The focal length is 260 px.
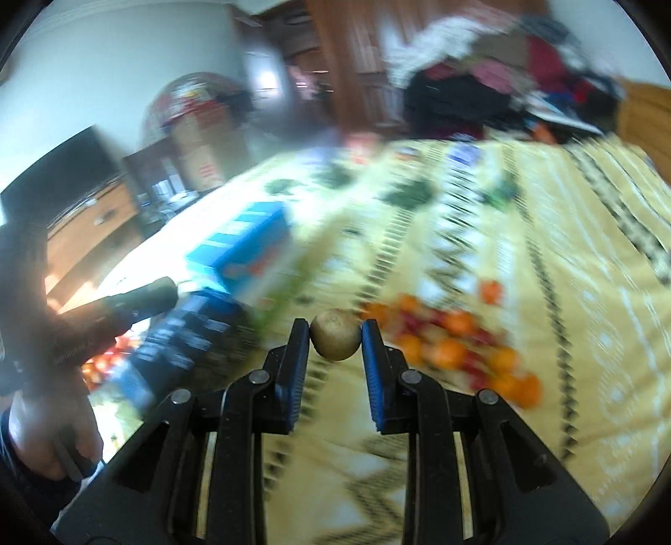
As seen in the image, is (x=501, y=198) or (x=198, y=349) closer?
(x=198, y=349)

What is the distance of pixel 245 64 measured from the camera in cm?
172.1

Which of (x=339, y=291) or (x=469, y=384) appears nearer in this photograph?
(x=469, y=384)

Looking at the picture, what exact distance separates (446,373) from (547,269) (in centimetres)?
28.5

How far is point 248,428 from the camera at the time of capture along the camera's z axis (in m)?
0.056

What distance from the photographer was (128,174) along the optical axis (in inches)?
49.14

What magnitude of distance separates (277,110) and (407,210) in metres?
2.277

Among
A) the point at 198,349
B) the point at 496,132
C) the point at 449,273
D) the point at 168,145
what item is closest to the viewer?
the point at 198,349

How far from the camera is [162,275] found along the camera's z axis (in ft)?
1.924

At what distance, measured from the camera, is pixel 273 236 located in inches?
14.98

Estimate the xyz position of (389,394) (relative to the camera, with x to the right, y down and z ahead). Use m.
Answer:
(0.018, 0.041, 0.073)

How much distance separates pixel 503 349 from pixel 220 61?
9.661 ft

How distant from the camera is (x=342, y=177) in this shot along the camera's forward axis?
81.0cm

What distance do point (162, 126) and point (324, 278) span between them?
194.9 cm

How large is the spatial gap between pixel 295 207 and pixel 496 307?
0.588m

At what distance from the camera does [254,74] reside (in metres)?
1.836

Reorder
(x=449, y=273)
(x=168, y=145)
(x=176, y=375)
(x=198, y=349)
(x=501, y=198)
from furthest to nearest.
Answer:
(x=168, y=145) > (x=501, y=198) > (x=449, y=273) > (x=198, y=349) > (x=176, y=375)

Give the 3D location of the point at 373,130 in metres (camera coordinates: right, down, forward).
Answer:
(0.330, -1.065, 1.800)

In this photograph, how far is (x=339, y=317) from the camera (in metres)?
0.117

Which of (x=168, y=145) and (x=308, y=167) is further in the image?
(x=168, y=145)

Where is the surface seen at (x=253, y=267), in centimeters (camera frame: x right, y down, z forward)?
(-11.0, 0.1, 35.2)

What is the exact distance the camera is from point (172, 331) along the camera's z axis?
0.262 metres

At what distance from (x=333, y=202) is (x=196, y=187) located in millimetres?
1478
